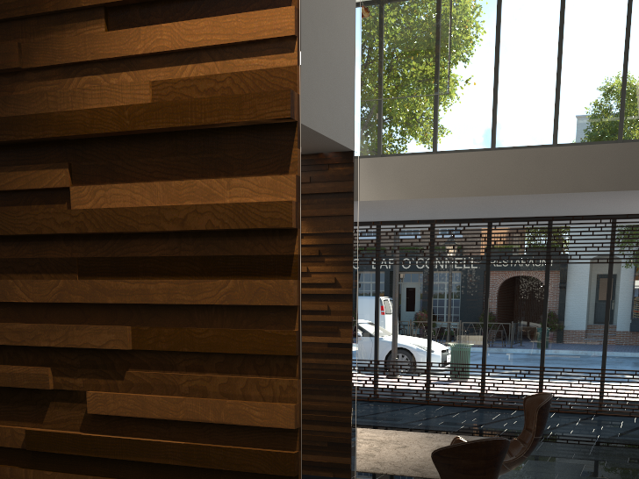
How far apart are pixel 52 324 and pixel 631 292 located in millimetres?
10186

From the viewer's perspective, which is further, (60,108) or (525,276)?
(525,276)

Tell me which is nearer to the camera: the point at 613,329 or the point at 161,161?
the point at 161,161

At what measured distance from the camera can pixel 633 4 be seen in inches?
433

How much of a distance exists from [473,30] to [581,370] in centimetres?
507

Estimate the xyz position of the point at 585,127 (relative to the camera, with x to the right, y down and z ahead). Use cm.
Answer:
(367, -150, 1108)

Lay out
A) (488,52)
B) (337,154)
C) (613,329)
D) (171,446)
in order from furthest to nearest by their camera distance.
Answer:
1. (488,52)
2. (613,329)
3. (337,154)
4. (171,446)

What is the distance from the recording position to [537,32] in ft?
37.6

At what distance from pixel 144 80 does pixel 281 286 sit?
1.62 feet

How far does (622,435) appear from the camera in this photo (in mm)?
8817

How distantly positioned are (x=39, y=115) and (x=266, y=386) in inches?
28.5

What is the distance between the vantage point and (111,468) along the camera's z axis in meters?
1.61

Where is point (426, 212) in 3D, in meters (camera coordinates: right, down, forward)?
(1.48, -0.35, 10.92)

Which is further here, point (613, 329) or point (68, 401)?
point (613, 329)

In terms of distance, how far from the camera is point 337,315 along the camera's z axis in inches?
64.3

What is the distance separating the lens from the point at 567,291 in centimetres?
1094

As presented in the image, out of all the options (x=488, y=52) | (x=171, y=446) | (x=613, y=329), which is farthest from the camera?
(x=488, y=52)

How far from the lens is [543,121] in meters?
11.3

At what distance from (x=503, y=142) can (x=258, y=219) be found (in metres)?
10.5

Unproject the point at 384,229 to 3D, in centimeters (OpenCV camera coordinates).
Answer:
(101, -14, 1215)

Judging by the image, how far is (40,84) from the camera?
173 centimetres

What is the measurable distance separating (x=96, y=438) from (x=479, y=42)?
11007mm

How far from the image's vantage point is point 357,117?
5.78ft
